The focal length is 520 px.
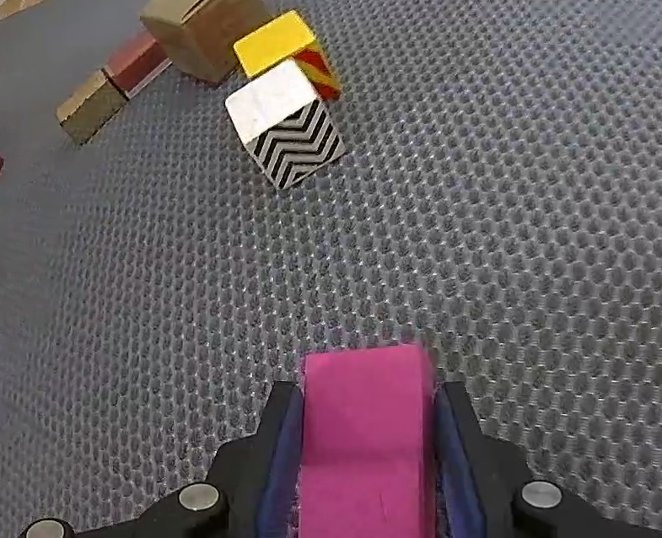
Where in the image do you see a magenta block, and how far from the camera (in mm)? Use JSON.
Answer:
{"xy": [366, 469], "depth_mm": 108}

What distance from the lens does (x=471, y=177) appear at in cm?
16.6

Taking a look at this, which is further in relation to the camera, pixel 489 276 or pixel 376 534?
pixel 489 276

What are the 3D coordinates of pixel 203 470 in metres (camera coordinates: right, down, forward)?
(-0.040, 0.062, 0.149)

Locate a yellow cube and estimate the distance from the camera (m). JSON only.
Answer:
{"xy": [282, 41], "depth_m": 0.189}

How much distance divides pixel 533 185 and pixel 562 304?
4.2 centimetres

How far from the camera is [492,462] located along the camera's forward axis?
8.7 cm

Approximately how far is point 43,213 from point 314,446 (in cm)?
21.8

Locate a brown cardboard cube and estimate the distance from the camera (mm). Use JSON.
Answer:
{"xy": [206, 20], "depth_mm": 207}

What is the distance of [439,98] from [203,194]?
0.101m

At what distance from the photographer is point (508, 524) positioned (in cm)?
7.2

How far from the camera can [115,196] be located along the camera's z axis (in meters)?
0.229

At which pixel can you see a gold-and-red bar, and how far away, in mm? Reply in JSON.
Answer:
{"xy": [113, 92], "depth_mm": 260}

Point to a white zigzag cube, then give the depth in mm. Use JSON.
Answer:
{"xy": [286, 130], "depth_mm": 171}

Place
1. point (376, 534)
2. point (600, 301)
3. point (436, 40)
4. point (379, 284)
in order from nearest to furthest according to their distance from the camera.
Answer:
point (376, 534), point (600, 301), point (379, 284), point (436, 40)

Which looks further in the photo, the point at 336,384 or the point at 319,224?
the point at 319,224

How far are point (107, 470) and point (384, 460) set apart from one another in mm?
110

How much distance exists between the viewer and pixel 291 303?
0.166 metres

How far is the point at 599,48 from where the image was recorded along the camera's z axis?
171 millimetres

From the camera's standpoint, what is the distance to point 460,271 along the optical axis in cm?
15.1

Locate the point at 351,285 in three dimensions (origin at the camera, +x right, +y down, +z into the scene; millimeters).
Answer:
(6, 5, 162)

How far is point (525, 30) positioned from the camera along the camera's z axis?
7.49 inches
